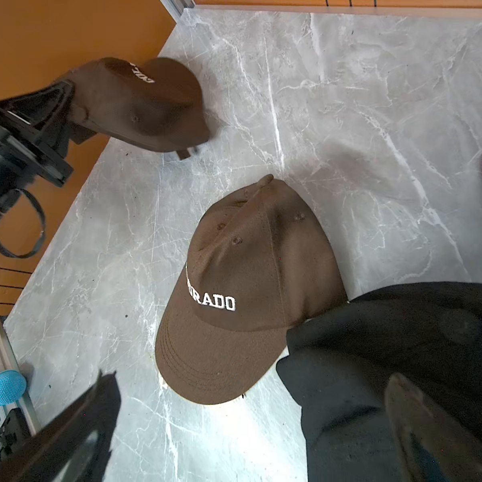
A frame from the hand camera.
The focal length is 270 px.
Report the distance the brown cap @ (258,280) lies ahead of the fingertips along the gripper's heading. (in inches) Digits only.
5.8

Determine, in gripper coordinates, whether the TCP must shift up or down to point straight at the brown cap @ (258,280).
down

